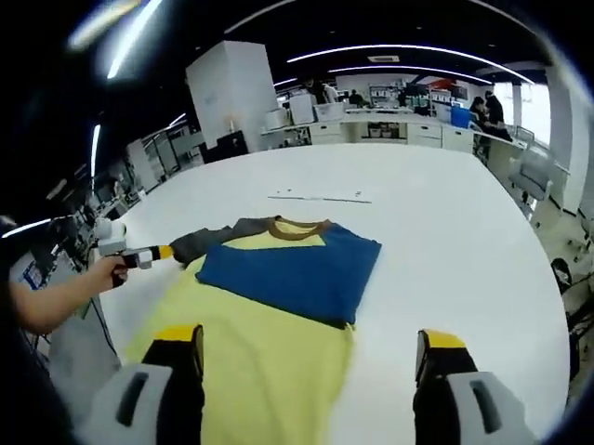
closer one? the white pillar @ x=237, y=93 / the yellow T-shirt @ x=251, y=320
yellow T-shirt
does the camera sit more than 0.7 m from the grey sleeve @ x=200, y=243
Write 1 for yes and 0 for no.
0
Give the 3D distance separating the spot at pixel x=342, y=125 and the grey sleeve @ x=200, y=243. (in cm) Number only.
221.6
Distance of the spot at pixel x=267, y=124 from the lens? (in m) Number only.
2.461
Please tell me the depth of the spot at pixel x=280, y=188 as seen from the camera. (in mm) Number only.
600
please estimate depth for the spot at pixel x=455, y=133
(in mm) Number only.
1435
